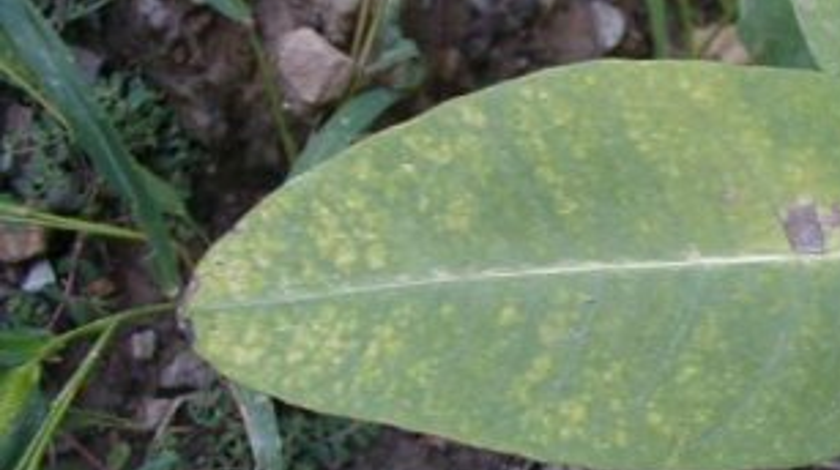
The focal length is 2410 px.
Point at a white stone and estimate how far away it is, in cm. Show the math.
Position in the image: (310, 69)
Endpoints: (285, 36), (335, 99)
Size in pixels = √((335 - 285)² + (99 - 36)²) = 80 px
Physical size ≈ 1.8 cm
Depth = focal length · physical size / size in pixels = 2410 · 1.8 / 80 = 54.2 cm
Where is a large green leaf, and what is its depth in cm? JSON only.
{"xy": [641, 269], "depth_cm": 39.0}
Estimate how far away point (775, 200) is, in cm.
39.7
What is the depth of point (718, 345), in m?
0.391
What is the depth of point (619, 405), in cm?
38.5
